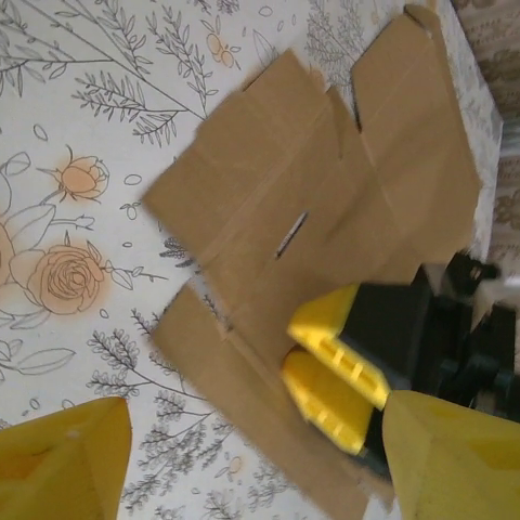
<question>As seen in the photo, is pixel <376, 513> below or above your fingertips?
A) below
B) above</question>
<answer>A)</answer>
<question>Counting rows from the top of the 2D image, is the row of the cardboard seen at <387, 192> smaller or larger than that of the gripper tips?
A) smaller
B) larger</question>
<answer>A)</answer>
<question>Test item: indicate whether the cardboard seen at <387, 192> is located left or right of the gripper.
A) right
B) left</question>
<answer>A)</answer>
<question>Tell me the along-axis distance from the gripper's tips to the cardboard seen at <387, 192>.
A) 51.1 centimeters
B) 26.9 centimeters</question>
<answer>B)</answer>
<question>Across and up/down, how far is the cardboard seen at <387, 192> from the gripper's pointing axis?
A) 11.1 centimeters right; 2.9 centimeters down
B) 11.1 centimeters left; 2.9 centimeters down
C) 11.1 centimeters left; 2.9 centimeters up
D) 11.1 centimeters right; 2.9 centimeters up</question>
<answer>A)</answer>
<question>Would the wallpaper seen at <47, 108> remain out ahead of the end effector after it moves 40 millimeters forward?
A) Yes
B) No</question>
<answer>A)</answer>
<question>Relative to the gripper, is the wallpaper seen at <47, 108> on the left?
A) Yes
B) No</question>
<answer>A)</answer>
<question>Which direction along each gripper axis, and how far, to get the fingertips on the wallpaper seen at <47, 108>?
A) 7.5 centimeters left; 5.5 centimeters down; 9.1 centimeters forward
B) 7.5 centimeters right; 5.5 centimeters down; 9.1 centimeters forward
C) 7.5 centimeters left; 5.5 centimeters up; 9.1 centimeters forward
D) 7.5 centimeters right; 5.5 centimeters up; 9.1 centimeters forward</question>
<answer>C)</answer>
